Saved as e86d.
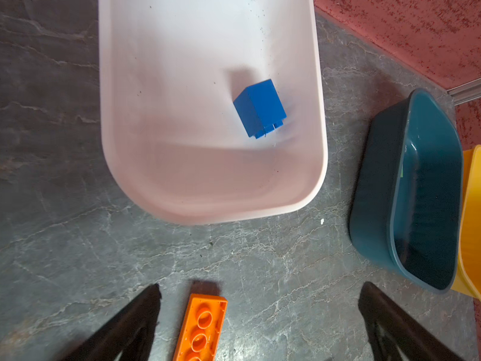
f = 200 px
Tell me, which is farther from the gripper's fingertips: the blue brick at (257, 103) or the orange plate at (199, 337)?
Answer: blue brick
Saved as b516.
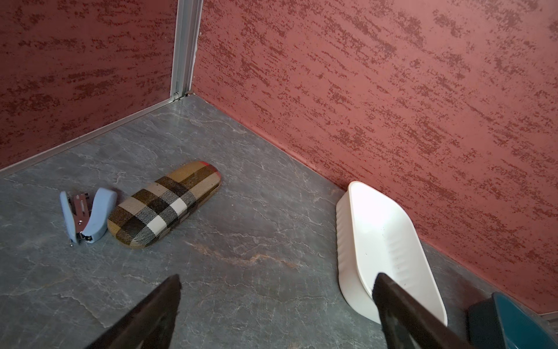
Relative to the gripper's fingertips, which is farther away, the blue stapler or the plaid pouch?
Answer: blue stapler
